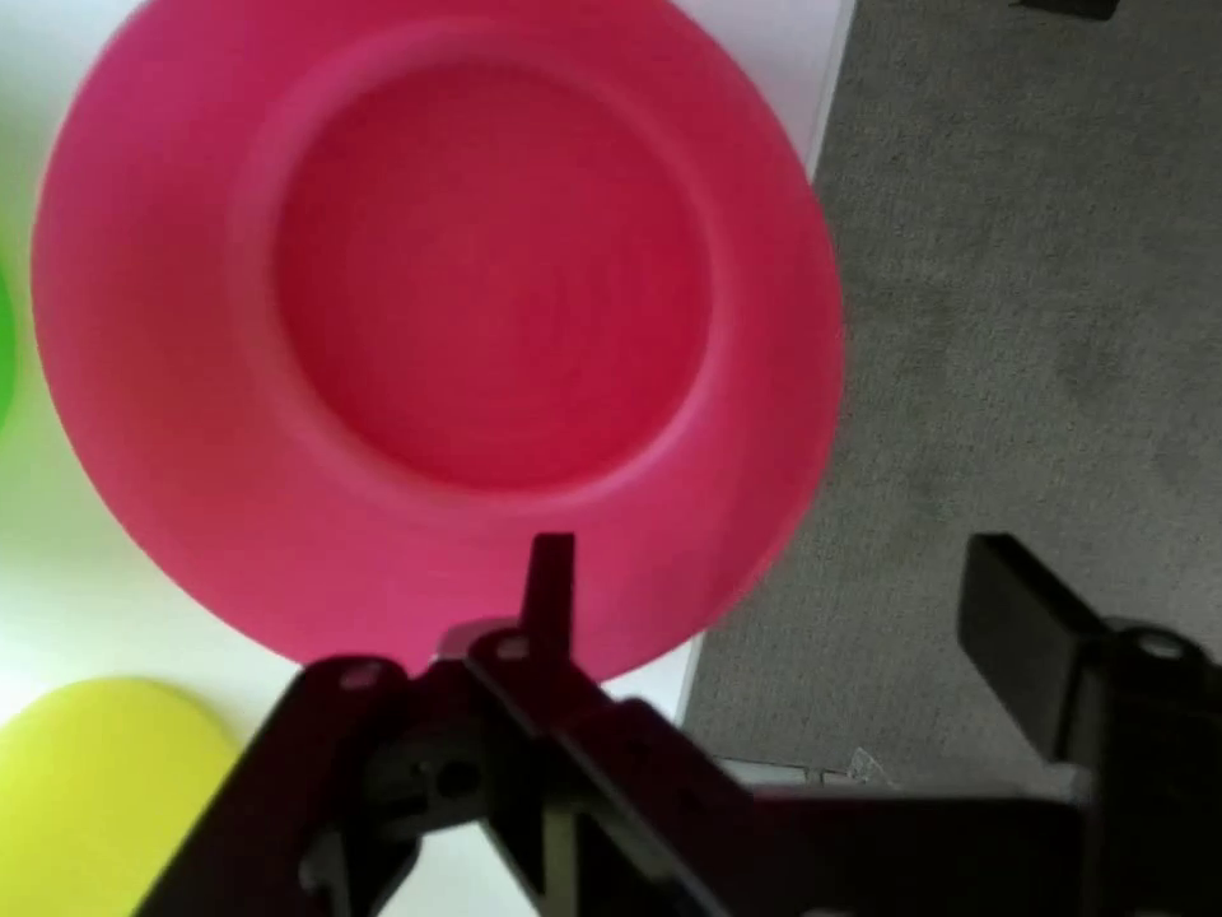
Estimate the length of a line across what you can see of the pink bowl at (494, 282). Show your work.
Actual size ~ 14.6 cm
Edge pixels: (38, 340), (840, 340)
Apparent size = 840 - 38 = 802 px
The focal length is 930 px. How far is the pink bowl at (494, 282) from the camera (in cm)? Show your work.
Depth = focal length * actual size / apparent size = 930 * 14.6 / 802 = 16.9 cm
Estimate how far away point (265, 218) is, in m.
0.177
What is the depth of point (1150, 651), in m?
0.117
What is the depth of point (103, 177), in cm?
16.6
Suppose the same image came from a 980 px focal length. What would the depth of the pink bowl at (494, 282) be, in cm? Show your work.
Depth = focal length * actual size / apparent size = 980 * 14.6 / 802 = 17.8 cm
